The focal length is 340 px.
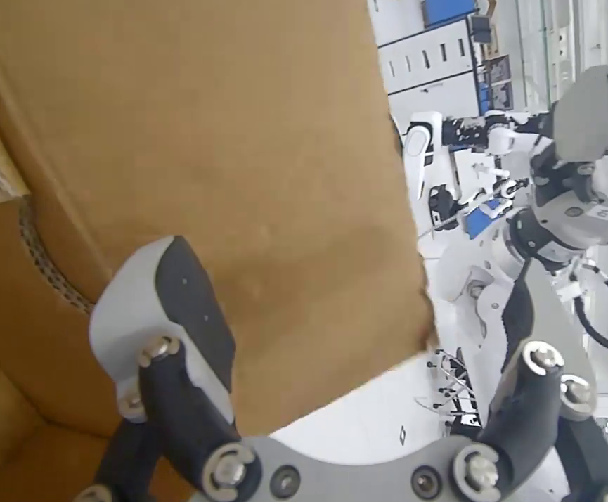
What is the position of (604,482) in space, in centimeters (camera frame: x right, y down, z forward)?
(6.1, 4.8, 5.7)

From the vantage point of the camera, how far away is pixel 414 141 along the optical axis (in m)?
1.867

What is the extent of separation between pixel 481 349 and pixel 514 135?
1.691m

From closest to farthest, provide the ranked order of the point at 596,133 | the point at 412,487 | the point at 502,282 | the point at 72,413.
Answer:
the point at 412,487
the point at 596,133
the point at 72,413
the point at 502,282

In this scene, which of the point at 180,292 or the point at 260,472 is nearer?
the point at 260,472

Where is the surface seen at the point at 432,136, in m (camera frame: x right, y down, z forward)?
(0.748, -0.675, 1.866)

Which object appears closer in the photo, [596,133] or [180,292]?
[180,292]

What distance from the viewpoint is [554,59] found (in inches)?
197.93

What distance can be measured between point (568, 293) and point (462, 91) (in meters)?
2.597

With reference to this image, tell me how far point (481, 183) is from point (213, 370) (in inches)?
218.59

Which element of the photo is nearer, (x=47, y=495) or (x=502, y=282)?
(x=47, y=495)

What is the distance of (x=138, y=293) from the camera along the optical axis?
9.1cm

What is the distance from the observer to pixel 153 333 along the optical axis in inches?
3.42

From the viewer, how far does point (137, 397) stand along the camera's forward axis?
86 mm

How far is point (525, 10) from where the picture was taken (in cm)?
490.1

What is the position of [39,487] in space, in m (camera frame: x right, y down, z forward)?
(-0.142, 0.127, 0.192)

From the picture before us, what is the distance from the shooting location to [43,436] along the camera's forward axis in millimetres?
228

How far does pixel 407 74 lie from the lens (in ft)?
8.093

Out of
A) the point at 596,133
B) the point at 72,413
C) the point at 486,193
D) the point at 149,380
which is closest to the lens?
the point at 149,380

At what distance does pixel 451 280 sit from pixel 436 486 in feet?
1.008

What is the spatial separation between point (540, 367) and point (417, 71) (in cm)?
285.4

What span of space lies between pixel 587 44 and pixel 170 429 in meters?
7.519

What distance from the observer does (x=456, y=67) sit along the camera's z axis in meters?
2.287
